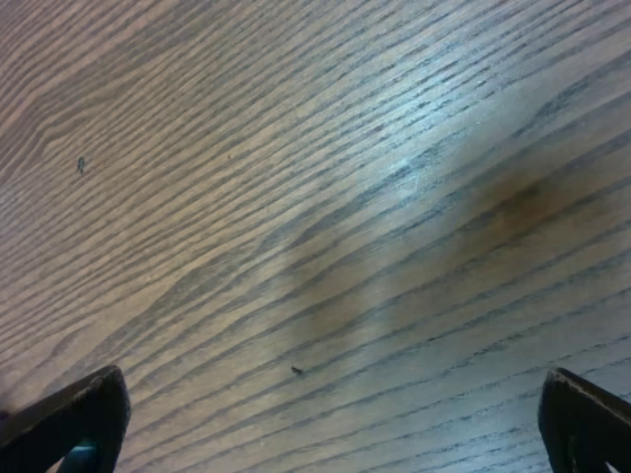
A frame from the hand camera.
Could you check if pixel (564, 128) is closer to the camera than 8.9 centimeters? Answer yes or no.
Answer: no
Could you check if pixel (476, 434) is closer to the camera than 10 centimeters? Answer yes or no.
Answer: no
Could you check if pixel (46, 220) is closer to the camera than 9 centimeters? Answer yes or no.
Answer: no
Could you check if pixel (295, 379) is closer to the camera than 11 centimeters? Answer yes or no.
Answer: no
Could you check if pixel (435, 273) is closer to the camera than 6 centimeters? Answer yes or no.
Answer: no
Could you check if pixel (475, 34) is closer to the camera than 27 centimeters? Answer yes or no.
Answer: yes
